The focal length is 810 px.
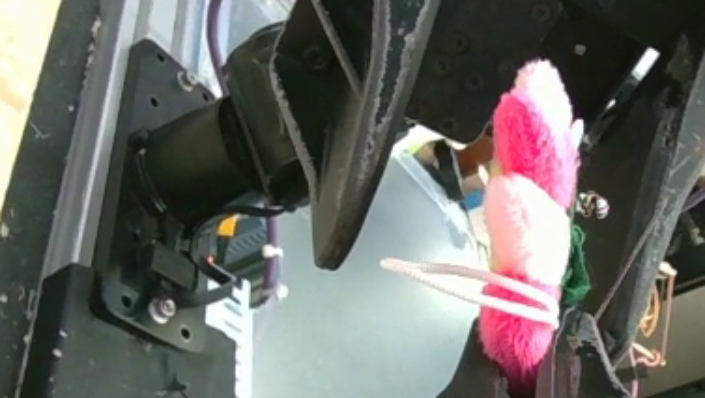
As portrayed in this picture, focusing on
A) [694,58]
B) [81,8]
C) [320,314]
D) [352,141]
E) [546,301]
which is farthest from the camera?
[320,314]

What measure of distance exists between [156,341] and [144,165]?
98 mm

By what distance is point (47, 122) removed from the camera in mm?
477

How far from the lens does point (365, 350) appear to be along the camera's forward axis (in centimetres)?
64.1

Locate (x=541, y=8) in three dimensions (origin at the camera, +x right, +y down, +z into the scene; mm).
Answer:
(49, -50, 206)

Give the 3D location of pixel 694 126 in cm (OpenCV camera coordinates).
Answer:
(7.9, -1.7, 17.8)

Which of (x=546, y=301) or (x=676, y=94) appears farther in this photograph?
(x=676, y=94)

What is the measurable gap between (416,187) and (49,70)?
0.453 meters

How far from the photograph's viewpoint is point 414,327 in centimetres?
74.1

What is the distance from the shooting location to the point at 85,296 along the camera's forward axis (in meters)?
0.418

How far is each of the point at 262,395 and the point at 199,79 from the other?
21.6cm

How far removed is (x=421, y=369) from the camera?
0.714 m

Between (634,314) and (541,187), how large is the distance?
2.68 inches

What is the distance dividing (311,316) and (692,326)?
12.795ft

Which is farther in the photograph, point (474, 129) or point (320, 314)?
point (320, 314)

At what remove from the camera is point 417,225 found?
842mm

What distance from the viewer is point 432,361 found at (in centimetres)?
74.3

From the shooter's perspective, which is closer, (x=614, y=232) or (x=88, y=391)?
(x=614, y=232)

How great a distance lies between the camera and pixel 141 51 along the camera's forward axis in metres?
0.532

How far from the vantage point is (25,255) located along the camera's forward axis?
0.427 m

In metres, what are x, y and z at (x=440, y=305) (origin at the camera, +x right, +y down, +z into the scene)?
(0.090, 0.108, 0.818)

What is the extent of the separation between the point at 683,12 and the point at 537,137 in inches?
4.23

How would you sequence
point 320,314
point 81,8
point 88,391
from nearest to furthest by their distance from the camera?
point 88,391 → point 81,8 → point 320,314
